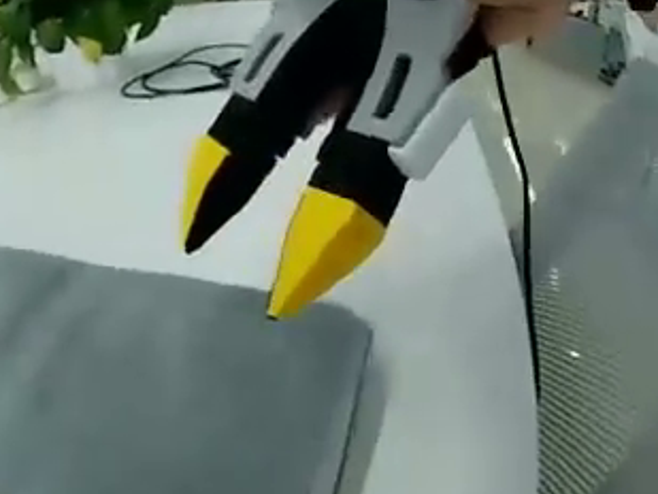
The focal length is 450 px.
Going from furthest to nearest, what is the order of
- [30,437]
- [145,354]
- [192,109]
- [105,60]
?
[105,60] > [192,109] > [145,354] > [30,437]

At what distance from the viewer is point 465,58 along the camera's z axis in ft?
0.48

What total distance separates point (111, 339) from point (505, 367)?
0.697ft

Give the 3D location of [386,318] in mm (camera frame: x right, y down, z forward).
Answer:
(32, 38, 246)

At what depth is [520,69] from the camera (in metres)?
4.31

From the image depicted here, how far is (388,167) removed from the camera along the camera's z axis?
0.476ft

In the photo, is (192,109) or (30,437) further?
(192,109)

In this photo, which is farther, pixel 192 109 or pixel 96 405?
pixel 192 109

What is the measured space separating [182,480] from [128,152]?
34.0cm

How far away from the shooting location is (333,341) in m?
0.23

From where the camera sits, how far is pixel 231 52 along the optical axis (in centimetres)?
74.4

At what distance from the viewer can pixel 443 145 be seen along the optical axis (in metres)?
0.15

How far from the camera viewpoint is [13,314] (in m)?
0.22

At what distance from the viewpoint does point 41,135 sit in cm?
46.4

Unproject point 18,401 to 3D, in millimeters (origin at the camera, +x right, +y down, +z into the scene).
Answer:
(-153, 75, 176)

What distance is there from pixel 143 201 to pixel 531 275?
292 millimetres

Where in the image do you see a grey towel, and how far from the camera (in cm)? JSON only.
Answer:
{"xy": [90, 414], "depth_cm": 17.7}

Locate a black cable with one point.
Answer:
(175, 73)

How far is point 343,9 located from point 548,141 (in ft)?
10.28
